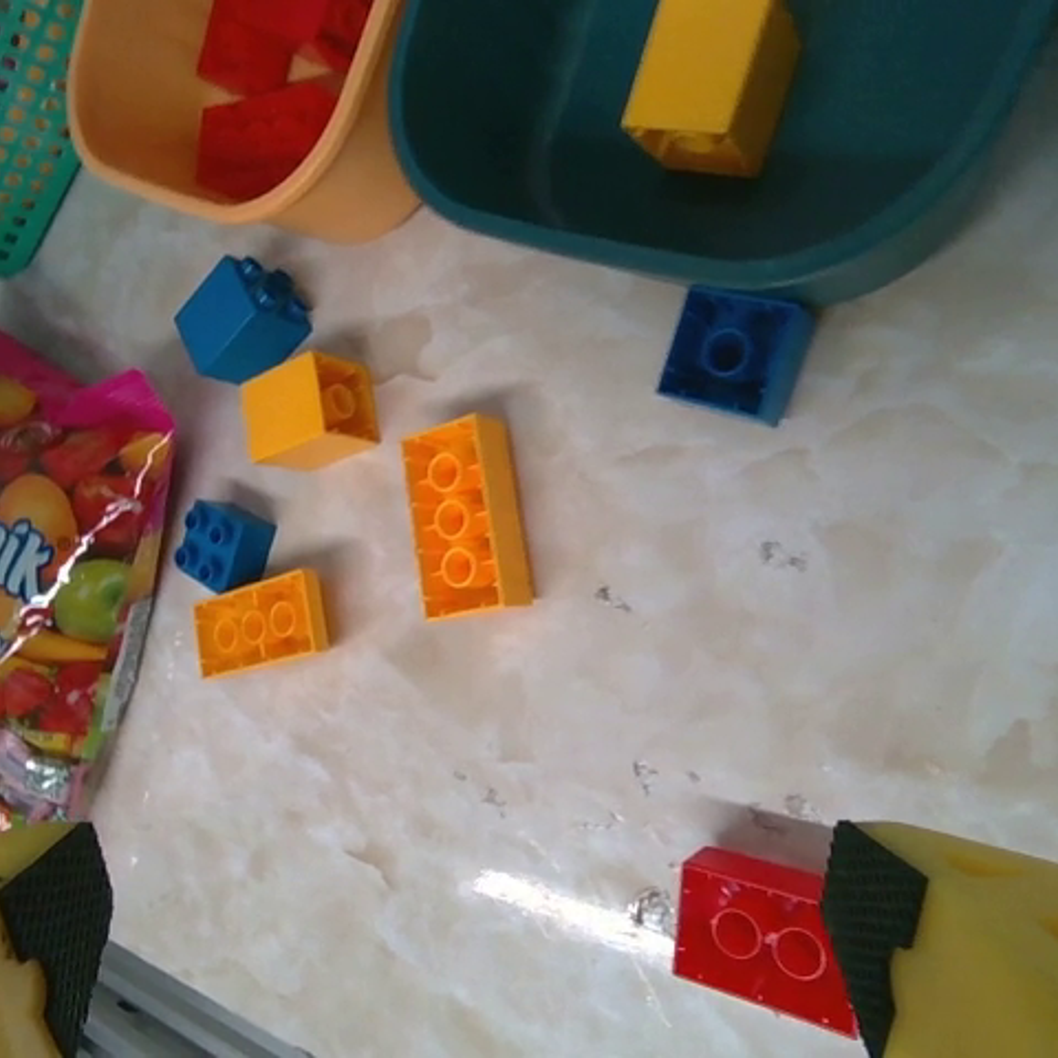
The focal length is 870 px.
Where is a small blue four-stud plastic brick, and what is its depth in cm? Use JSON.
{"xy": [739, 347], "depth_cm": 23.8}
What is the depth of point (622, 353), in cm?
27.8
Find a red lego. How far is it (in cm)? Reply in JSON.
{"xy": [754, 942], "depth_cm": 22.6}
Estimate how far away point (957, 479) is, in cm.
22.4
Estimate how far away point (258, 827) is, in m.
0.358
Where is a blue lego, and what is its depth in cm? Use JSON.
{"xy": [225, 545], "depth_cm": 34.7}
